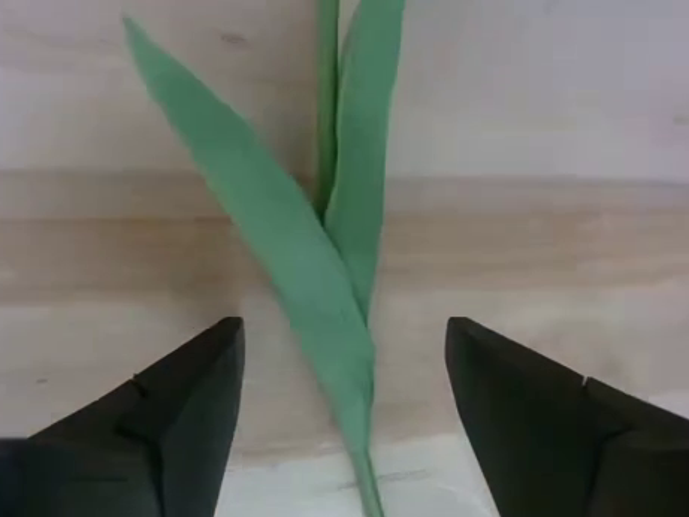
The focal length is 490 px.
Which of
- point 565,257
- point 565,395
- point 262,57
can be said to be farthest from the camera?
point 565,257

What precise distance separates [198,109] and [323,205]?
0.034 m

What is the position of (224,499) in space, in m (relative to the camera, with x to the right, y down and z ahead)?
(-0.030, 0.060, 0.118)

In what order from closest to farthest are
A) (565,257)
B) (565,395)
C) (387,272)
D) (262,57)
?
1. (565,395)
2. (262,57)
3. (387,272)
4. (565,257)

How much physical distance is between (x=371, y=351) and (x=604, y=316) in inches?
3.37

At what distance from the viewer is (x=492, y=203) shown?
131 millimetres

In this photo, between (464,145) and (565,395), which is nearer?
(565,395)

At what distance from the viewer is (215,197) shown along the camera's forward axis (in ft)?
0.328

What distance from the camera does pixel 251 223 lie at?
0.104 m

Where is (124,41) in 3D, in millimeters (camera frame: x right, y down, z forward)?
(-40, -40, 86)

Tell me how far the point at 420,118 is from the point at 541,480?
0.259ft

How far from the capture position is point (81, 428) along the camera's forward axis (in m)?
0.058

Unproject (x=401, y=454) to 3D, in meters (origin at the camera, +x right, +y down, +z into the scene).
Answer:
(0.016, 0.056, 0.139)

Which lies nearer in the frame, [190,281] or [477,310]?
[190,281]

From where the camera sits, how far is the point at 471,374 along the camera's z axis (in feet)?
0.311

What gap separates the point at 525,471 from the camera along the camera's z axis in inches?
3.06

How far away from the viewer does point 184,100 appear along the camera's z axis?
0.093 meters

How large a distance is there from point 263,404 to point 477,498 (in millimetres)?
84

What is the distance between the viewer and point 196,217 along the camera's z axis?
0.326 ft

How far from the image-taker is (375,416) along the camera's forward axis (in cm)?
13.1

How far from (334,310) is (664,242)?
0.388 ft

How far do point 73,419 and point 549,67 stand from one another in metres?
0.131
